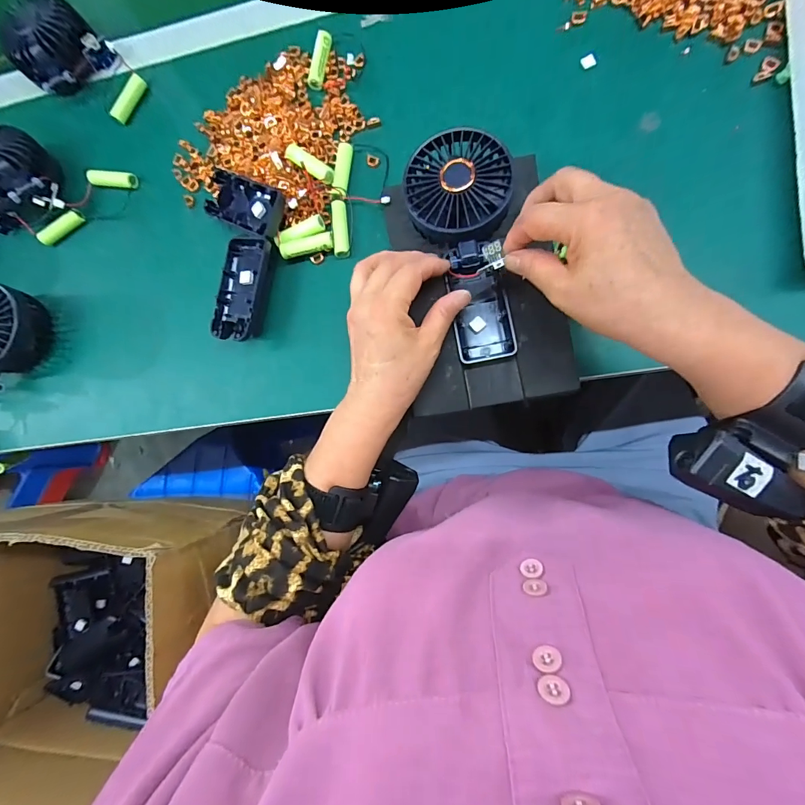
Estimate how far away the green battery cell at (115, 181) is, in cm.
40.9
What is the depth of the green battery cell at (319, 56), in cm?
38.0
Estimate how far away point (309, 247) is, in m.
0.357
